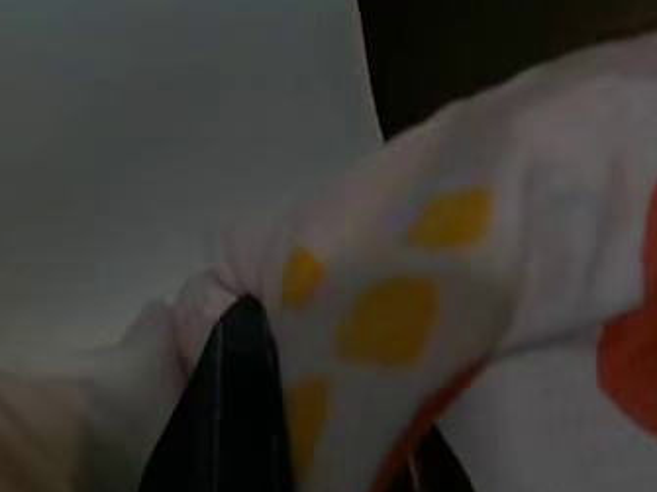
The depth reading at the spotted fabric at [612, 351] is 3.6 inches.
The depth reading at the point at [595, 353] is 3.6 inches.
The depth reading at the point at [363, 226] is 3.3 inches.
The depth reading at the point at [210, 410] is 2.9 inches.
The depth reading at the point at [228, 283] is 3.8 inches.
